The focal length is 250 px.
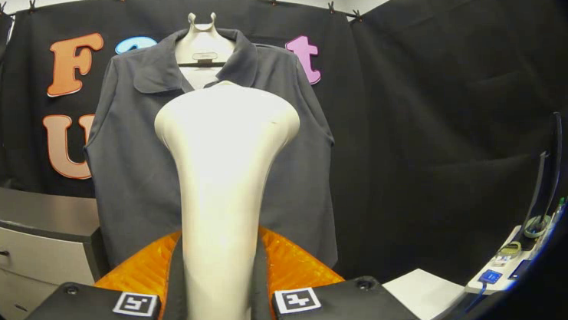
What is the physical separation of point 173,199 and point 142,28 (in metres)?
1.060

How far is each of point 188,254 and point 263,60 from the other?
470 millimetres

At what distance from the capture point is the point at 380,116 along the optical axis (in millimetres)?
1283

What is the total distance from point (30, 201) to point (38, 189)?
588mm

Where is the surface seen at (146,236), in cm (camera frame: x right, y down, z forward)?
(-21.9, 15.8, 36.0)

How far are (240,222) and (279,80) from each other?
0.427 m

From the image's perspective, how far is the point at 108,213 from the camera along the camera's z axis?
1.088 ft

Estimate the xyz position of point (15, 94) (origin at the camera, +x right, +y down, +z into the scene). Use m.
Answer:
(-1.210, -0.303, 0.609)

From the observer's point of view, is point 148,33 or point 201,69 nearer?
point 201,69

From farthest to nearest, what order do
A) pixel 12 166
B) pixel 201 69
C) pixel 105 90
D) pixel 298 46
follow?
pixel 298 46
pixel 12 166
pixel 201 69
pixel 105 90

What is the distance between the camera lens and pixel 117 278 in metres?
0.077

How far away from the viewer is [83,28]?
0.744 metres

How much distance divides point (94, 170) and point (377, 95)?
4.414 ft

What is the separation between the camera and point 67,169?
768 mm

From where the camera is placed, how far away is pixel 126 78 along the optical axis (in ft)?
1.215

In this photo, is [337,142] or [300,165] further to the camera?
[337,142]

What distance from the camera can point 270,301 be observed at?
3.15 inches

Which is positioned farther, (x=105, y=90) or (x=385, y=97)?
(x=385, y=97)

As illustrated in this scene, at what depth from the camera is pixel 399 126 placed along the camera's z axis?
1.187 m

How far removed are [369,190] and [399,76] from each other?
70.4 centimetres

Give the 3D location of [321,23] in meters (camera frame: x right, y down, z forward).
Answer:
(0.280, -0.910, 1.296)

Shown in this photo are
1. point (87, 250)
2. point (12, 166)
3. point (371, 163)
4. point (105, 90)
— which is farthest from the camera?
point (371, 163)

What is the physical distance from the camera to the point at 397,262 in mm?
1117
